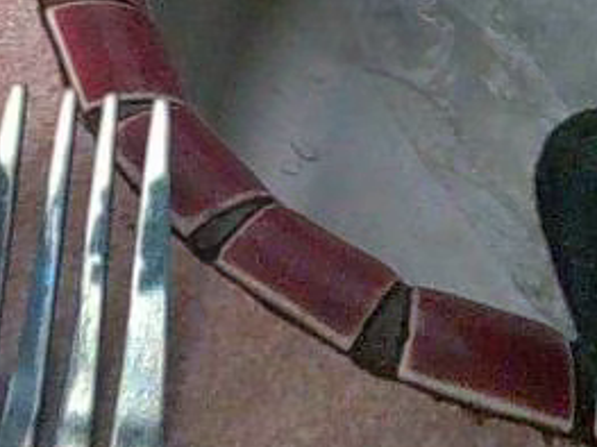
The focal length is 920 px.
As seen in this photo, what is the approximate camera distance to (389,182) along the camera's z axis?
283mm

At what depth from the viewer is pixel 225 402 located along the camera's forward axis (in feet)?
0.316

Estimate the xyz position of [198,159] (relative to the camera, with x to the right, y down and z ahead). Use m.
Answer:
(-0.012, -0.008, 0.110)

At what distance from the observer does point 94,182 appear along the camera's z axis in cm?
10.3

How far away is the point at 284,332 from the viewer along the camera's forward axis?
0.101 metres

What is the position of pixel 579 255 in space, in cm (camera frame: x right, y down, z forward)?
(2.8, 0.3, 9.8)

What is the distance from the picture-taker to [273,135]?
0.286m

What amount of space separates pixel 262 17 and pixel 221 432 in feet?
0.665

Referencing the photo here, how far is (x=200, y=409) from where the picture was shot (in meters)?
0.095

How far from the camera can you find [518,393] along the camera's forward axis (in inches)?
3.94

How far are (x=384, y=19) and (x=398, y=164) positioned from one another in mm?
47

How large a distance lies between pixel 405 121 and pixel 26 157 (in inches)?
7.77

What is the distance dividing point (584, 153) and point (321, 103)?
0.197 m

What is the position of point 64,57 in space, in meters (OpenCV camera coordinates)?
(-0.030, -0.021, 0.114)

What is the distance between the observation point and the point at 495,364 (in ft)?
0.335

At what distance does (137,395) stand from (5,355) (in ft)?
0.048

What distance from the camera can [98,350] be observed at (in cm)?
9.4
